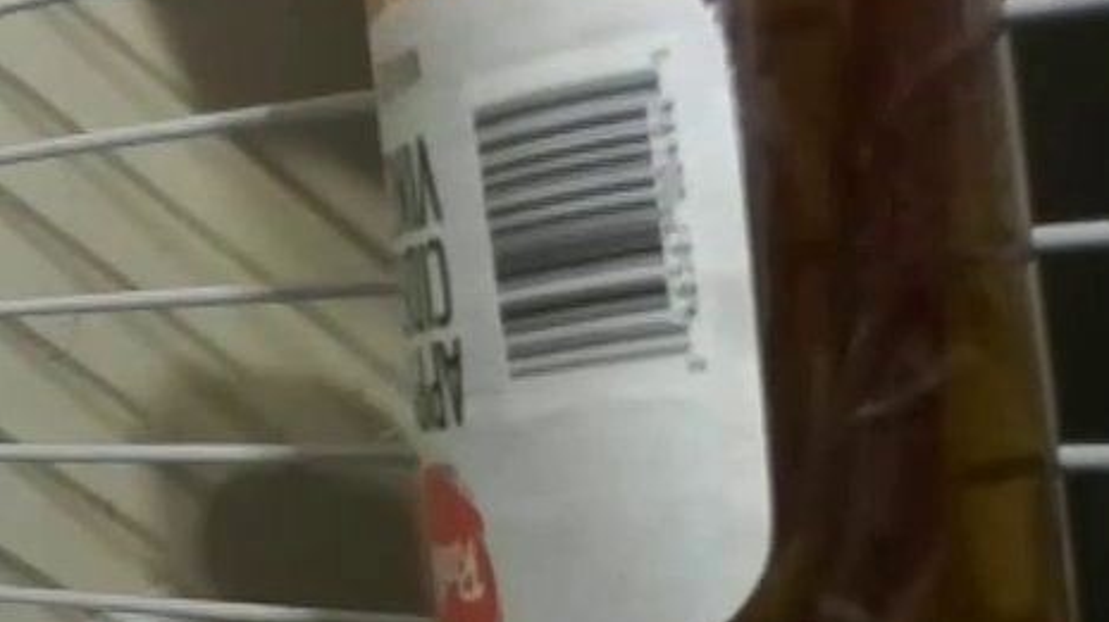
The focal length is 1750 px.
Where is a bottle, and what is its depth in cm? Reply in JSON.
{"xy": [745, 530], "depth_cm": 15.5}
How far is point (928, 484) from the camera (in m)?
0.17
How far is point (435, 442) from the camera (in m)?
0.17
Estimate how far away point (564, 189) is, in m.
0.16
